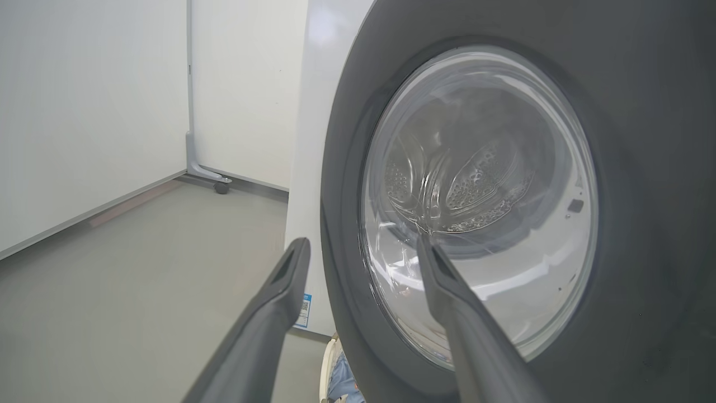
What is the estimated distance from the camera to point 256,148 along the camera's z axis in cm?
103.7

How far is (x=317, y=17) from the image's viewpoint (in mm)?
324

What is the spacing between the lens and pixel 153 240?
75.7cm

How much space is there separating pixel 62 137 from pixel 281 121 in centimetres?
58.3

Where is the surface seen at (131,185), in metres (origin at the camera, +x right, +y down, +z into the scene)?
(-0.739, -0.027, 0.858)

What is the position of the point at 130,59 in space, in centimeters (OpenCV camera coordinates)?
(-64.7, -38.0, 73.7)

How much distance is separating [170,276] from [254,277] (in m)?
0.201

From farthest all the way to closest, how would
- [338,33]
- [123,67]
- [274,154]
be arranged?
[274,154], [123,67], [338,33]

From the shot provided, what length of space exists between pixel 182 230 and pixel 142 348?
0.401m

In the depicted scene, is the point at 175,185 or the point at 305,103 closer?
the point at 305,103

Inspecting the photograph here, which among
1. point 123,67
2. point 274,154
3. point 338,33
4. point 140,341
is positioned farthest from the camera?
point 274,154

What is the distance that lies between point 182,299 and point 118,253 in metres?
0.252

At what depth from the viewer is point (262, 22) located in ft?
2.841

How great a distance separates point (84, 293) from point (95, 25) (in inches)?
24.79

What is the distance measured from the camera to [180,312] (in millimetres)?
581

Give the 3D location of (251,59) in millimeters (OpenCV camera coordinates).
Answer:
(-364, -458, 915)

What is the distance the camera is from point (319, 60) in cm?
35.3

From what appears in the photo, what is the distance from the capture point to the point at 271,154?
3.406 ft

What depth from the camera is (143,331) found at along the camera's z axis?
1.728 feet

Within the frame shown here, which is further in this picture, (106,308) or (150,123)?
(150,123)

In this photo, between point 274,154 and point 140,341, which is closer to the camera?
point 140,341

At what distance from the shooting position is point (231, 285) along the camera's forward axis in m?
0.678

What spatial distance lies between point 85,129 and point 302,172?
68.1 cm
